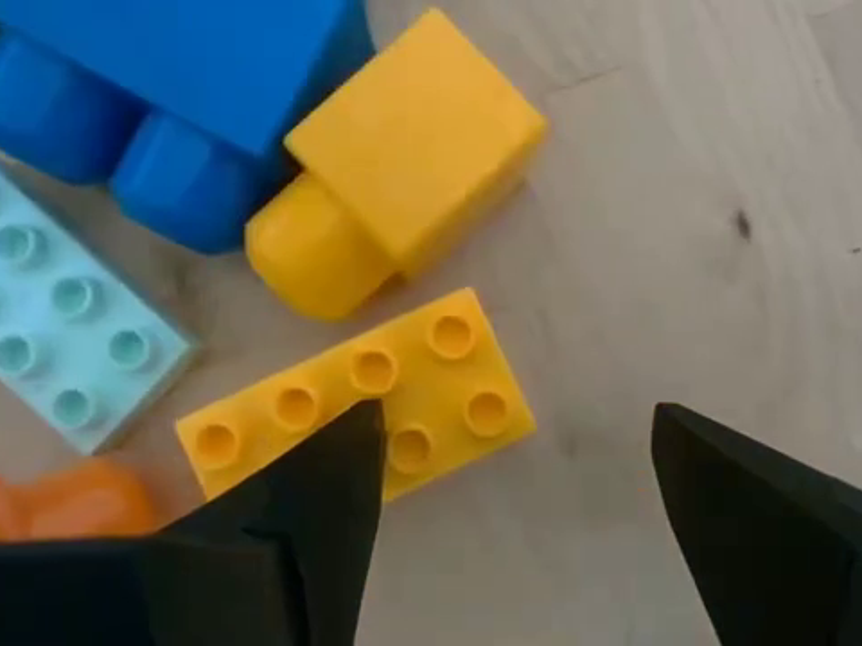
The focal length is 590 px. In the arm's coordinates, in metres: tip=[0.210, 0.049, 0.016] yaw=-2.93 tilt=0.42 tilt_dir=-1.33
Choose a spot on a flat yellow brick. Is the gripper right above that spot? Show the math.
Flat yellow brick: pixel (412, 392)
Going straight down, the gripper lands at: (524, 426)
Error right in the image ≈ -0.021 m
Error up in the image ≈ 0.007 m
Image right, in the arm's axes = (cos(yaw), sin(yaw)) = (cos(-2.93), sin(-2.93)) = (-0.978, -0.210)
Image up, in the arm's axes = (-sin(yaw), cos(yaw)) = (0.210, -0.978)
Move = error right × image right + error up × image up = -0.021 × (-0.978, -0.210) + 0.007 × (0.210, -0.978) = (0.022, -0.002) m
Target = tip + move = (0.210, 0.049) + (0.022, -0.002) = (0.232, 0.047) m
Distance to move = √(0.022² + (-0.002)²) = 0.022 m
Lined up (within 0.02 m)? 0.022 ≥ 0.02, so no
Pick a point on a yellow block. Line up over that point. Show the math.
Yellow block: pixel (394, 173)
Going straight down, the gripper lands at: (524, 426)
Error right in the image ≈ -0.023 m
Error up in the image ≈ 0.044 m
Image right, in the arm's axes = (cos(yaw), sin(yaw)) = (cos(-2.93), sin(-2.93)) = (-0.978, -0.210)
Image up, in the arm's axes = (-sin(yaw), cos(yaw)) = (0.210, -0.978)
Move = error right × image right + error up × image up = -0.023 × (-0.978, -0.210) + 0.044 × (0.210, -0.978) = (0.032, -0.038) m
Target = tip + move = (0.210, 0.049) + (0.032, -0.038) = (0.242, 0.011) m
Distance to move = √(0.032² + (-0.038)²) = 0.050 m
Already lined up (within 0.02 m)? 0.050 ≥ 0.02, so no
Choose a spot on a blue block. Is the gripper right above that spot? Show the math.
Blue block: pixel (160, 90)
Going straight down, the gripper lands at: (524, 426)
Error right in the image ≈ -0.063 m
Error up in the image ≈ 0.059 m
Image right, in the arm's axes = (cos(yaw), sin(yaw)) = (cos(-2.93), sin(-2.93)) = (-0.978, -0.210)
Image up, in the arm's axes = (-sin(yaw), cos(yaw)) = (0.210, -0.978)
Move = error right × image right + error up × image up = -0.063 × (-0.978, -0.210) + 0.059 × (0.210, -0.978) = (0.074, -0.044) m
Target = tip + move = (0.210, 0.049) + (0.074, -0.044) = (0.284, 0.005) m
Distance to move = √(0.074² + (-0.044)²) = 0.086 m
Lined up (within 0.02 m)? 0.086 ≥ 0.02, so no
